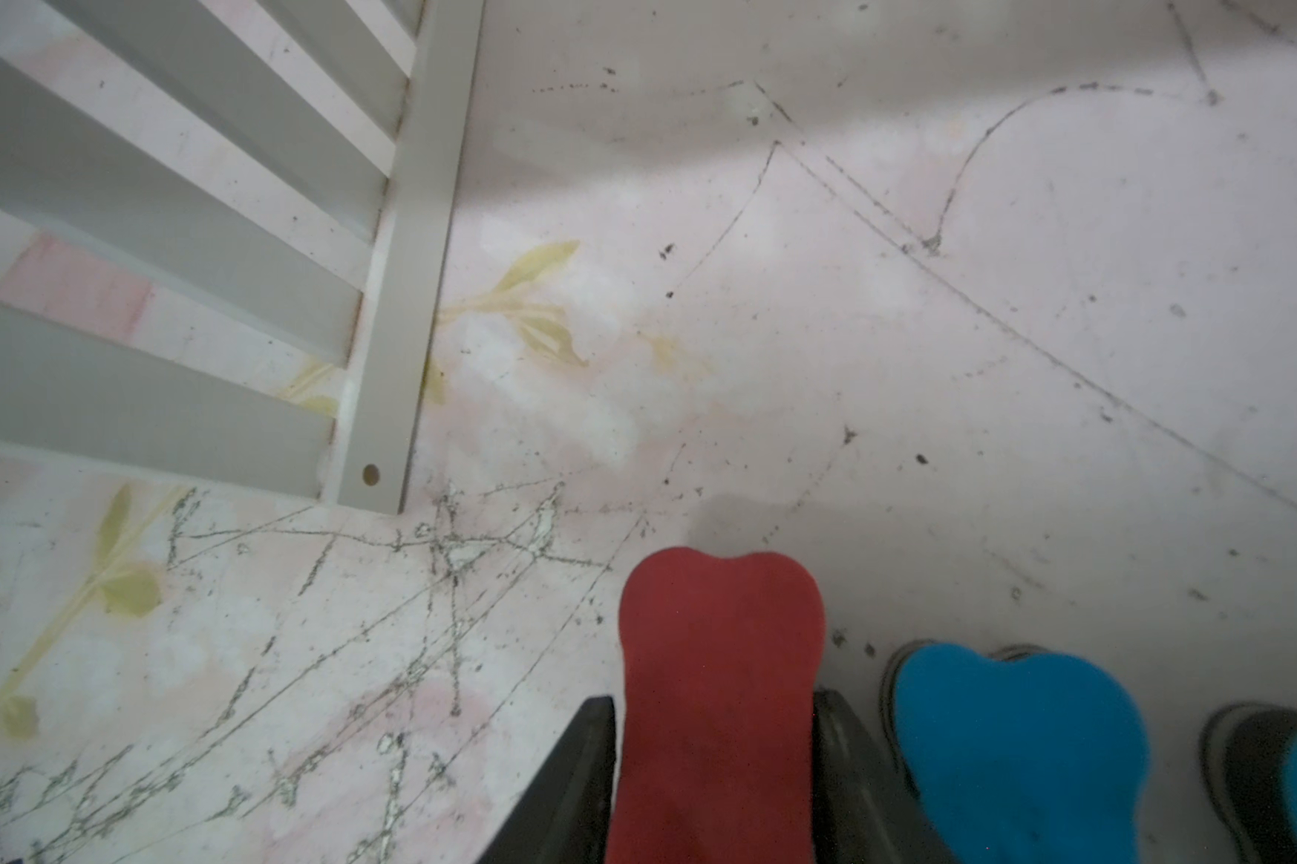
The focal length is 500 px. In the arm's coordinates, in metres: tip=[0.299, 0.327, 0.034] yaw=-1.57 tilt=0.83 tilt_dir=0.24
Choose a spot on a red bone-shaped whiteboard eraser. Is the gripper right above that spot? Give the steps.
Red bone-shaped whiteboard eraser: pixel (719, 617)
Going straight down, the gripper lands at: (707, 720)
Gap right in the picture ≈ 0.004 m
Gap up in the picture ≈ 0.017 m
Picture right, in the arm's axes = (cos(yaw), sin(yaw)) = (cos(-1.57), sin(-1.57)) = (0.001, -1.000)
Picture up, in the arm's axes = (-sin(yaw), cos(yaw)) = (1.000, 0.001)
Move = gap right × picture right + gap up × picture up = 0.004 × (0.001, -1.000) + 0.017 × (1.000, 0.001) = (0.017, -0.004) m
Goal = tip + move = (0.299, 0.327) + (0.017, -0.004) = (0.316, 0.323) m
Length of the move = √(0.017² + (-0.004)²) = 0.017 m
Lined up (within 0.02 m)? 0.017 < 0.02, so yes
